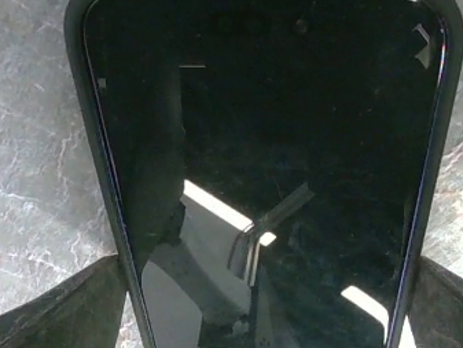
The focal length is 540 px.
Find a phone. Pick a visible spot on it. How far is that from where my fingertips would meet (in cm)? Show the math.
Where the fingertips would meet: pixel (265, 265), depth ≈ 14.9 cm
Phone: pixel (267, 98), depth ≈ 10.7 cm
Ahead = object depth - fingertip depth = 10.7 - 14.9 = -4.2 cm
Right of the fingertips ≈ 0.1 cm
Down from the fingertips ≈ -3.9 cm
Straight-line distance = sqrt(ahead^2 + right^2 + down^2) = sqrt((-4.2)^2 + 0.1^2 + (-3.9)^2) = 5.7 cm
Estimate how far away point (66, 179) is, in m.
0.137
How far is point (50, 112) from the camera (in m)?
0.125
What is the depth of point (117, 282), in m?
0.140
